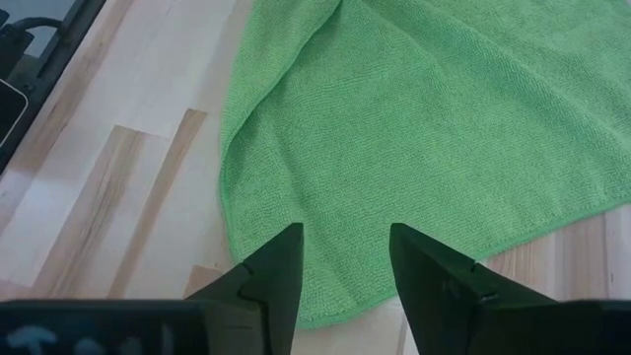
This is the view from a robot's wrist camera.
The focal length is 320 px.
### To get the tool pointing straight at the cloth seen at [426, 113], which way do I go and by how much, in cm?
In the wrist camera view, aligning the jaws with the cloth takes a move of 6.9 cm to the right and 1.8 cm up.

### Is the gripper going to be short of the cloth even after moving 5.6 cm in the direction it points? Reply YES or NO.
YES

